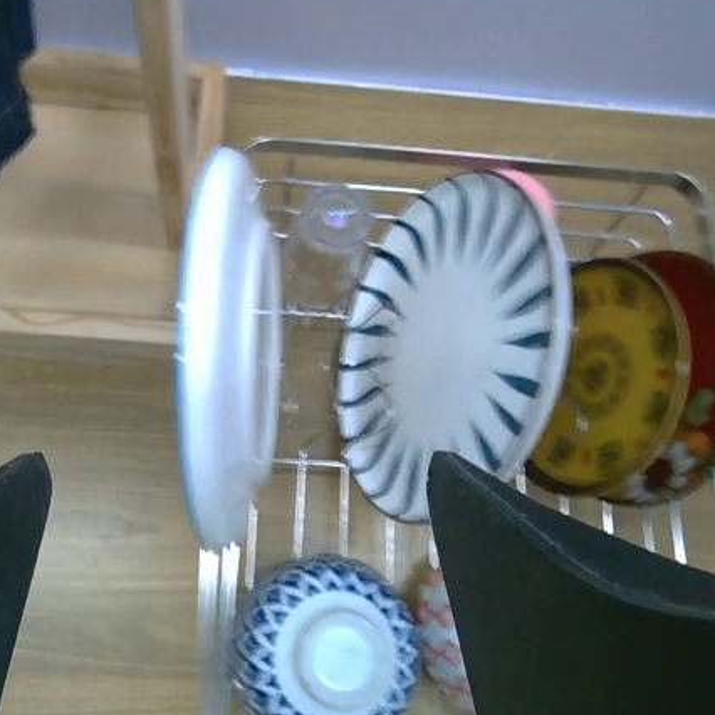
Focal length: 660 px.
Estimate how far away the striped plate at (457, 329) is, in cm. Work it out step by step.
Actual span ≈ 19.5 cm
Edges: (412, 520), (498, 175)
Span in the image = √((498 − 412)² + (520 − 175)²) = 356 px
Distance from the camera = focal length × actual span ÷ span in the image = 660 × 19.5 ÷ 356 = 36.2 cm
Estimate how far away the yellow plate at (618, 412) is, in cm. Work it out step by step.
Actual span ≈ 13.6 cm
Edges: (594, 492), (644, 267)
Span in the image = √((644 − 594)² + (492 − 267)²) = 230 px
Distance from the camera = focal length × actual span ÷ span in the image = 660 × 13.6 ÷ 230 = 39.0 cm
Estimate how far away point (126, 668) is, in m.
0.418
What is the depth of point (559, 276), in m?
0.297
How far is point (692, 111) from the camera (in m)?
0.593
